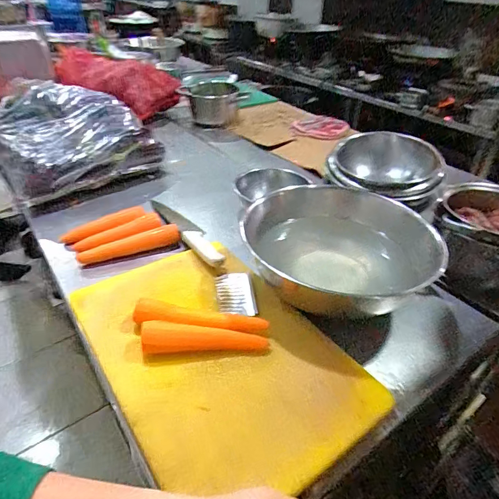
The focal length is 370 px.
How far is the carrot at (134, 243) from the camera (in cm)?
75.6
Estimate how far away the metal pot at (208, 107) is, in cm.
150.6
